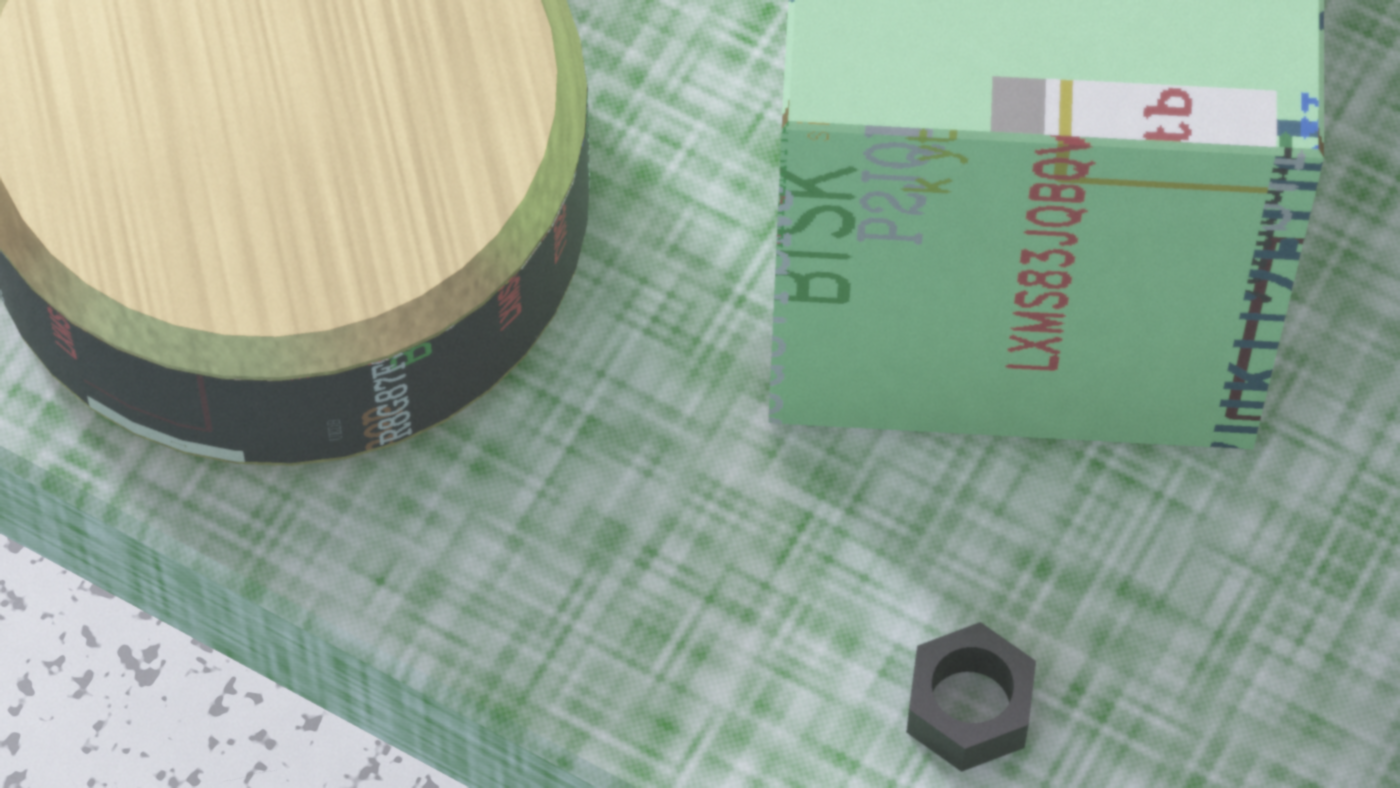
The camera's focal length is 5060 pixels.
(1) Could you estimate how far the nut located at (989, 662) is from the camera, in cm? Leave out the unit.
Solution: 67.8
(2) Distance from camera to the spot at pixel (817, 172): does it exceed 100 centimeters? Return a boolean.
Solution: false
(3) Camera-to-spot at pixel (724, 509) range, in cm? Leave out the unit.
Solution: 69.4
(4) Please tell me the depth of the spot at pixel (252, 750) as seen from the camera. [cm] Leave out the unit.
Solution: 162.6
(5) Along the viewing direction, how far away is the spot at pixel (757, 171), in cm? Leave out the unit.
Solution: 71.7
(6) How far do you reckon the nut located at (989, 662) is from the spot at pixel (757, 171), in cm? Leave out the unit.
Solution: 8.4
